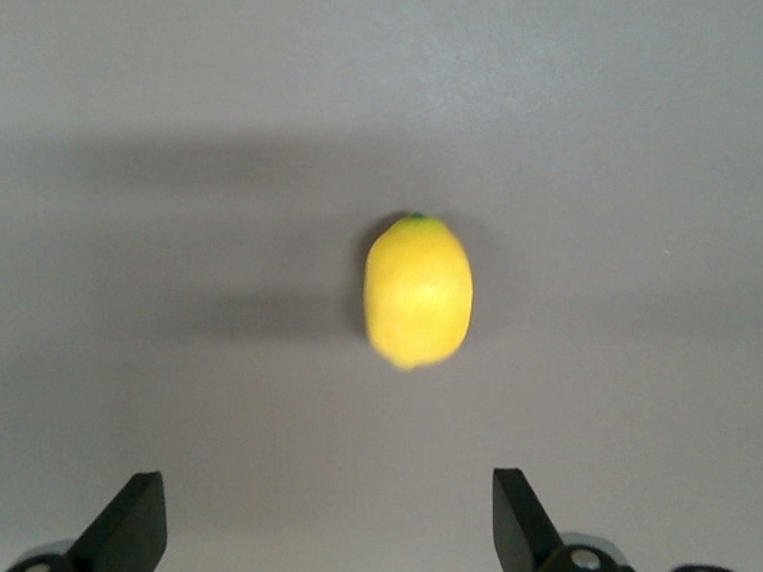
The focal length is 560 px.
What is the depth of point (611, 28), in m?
0.305
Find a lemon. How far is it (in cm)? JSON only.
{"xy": [417, 268], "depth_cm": 28.8}
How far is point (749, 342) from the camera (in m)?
0.362
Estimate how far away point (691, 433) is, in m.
0.382
